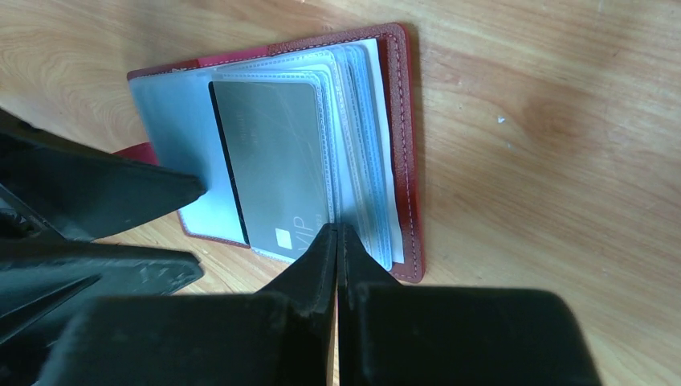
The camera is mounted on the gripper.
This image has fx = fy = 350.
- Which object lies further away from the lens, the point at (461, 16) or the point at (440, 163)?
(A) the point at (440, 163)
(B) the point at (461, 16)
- A
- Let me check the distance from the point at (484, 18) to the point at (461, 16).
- 0.007 m
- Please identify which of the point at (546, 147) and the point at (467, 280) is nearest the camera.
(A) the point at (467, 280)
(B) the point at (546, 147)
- B
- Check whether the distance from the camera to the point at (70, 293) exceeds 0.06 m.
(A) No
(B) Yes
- B
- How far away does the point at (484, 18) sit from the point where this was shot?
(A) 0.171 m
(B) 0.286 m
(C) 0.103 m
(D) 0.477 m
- C
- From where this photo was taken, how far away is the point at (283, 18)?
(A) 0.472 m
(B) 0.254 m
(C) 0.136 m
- C
